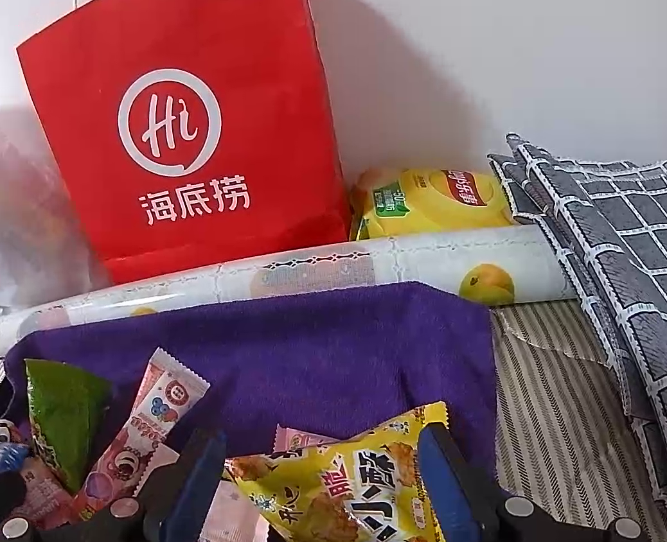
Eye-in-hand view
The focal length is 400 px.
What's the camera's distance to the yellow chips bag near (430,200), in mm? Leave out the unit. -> 320
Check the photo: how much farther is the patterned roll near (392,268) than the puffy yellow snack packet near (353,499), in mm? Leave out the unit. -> 149
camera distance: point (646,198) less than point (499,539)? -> Nope.
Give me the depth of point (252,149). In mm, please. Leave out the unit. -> 261
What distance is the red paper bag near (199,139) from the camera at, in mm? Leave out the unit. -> 258
